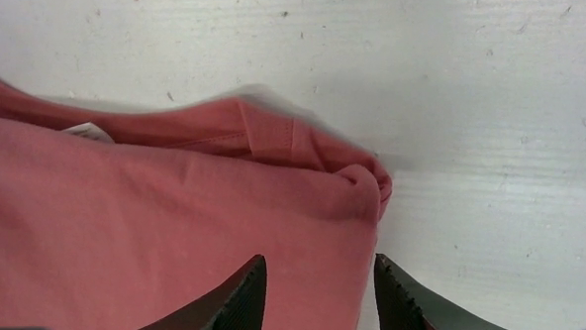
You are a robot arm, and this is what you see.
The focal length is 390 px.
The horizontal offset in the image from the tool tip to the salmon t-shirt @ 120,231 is 11 cm left.
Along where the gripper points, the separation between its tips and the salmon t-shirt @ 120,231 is 4 cm.
